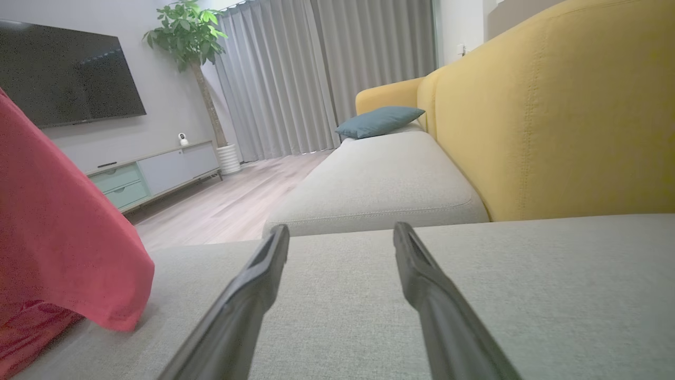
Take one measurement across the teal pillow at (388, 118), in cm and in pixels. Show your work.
True span ≈ 51.8 cm
Opposite edges: (341, 135), (418, 108)
Span in the image = √((418 - 341)² + (135 - 108)²) = 82 px
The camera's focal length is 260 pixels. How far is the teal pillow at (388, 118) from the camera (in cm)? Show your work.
Depth = focal length · true span / span in the image = 260 · 51.8 / 82 = 164.2 cm
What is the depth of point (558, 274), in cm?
25.1
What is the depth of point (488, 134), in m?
0.558
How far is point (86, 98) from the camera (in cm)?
201.1
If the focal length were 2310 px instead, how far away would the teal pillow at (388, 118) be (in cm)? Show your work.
Depth = focal length · true span / span in the image = 2310 · 51.8 / 82 = 1459.2 cm
